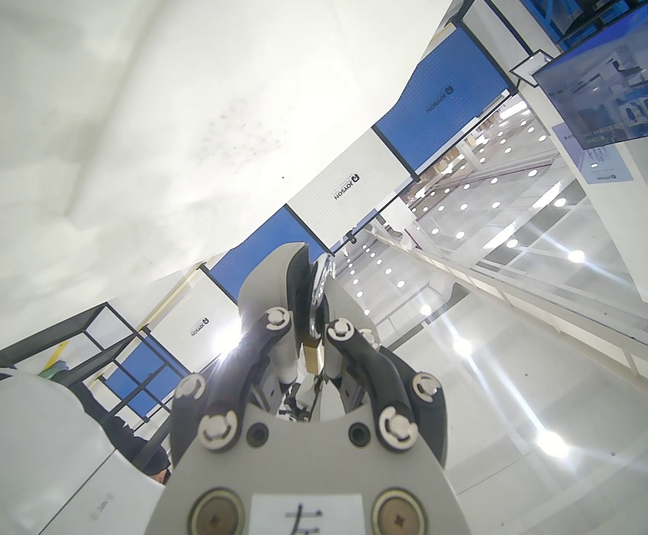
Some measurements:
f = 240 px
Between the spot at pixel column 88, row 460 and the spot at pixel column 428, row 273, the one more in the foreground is the spot at pixel column 88, row 460.
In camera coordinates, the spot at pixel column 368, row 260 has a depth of nine hundred twenty-eight centimetres.
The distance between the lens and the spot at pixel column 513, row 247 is six hundred fifty-seven centimetres.
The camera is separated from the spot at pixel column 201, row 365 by four hundred thirteen centimetres.
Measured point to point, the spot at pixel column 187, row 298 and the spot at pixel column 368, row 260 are six hundred eighty-two centimetres apart.
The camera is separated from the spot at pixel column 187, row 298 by three hundred ninety-one centimetres.
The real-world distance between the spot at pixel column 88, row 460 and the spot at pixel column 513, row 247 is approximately eight hundred sixty-four centimetres.
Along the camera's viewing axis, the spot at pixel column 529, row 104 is two hundred sixty-seven centimetres out.
